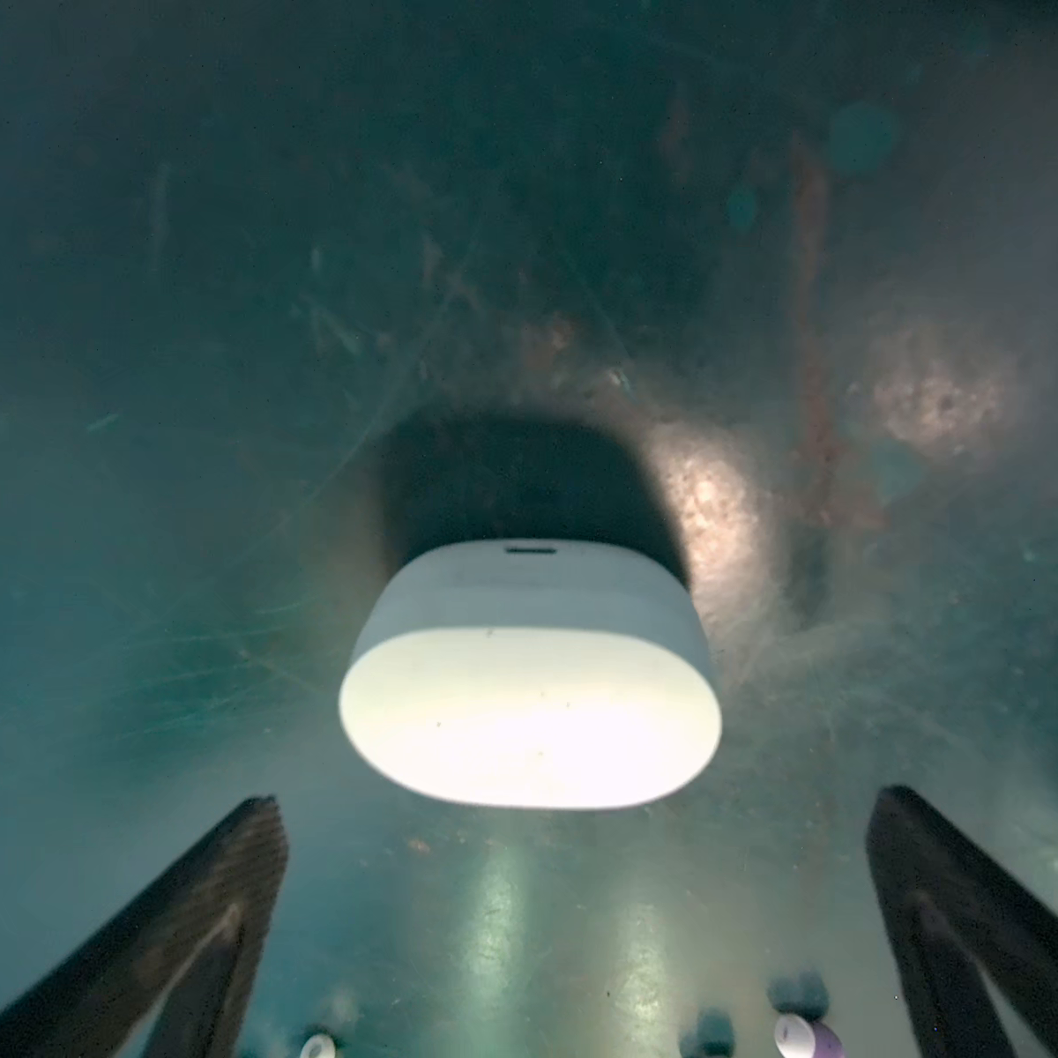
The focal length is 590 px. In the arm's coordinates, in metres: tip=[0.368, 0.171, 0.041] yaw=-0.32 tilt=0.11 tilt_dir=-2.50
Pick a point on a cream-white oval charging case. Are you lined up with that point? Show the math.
Cream-white oval charging case: at (529, 706)
Spot straight below the gripper: (560, 798)
Error right in the picture ≈ -0.005 m
Error up in the picture ≈ 0.021 m
Picture right, in the arm's axes = (cos(yaw), sin(yaw)) = (cos(-0.32), sin(-0.32)) = (0.949, -0.315)
Picture up, in the arm's axes = (-sin(yaw), cos(yaw)) = (0.315, 0.949)
Move = error right * picture right + error up * picture up = -0.005 * (0.949, -0.315) + 0.021 * (0.315, 0.949) = (0.002, 0.022) m
Target = tip + move = (0.368, 0.171) + (0.002, 0.022) = (0.370, 0.193) m
Length of the move = sqrt(0.002^2 + 0.022^2) = 0.022 m
Lined up (within 0.02 m)? 0.022 >= 0.02, so no
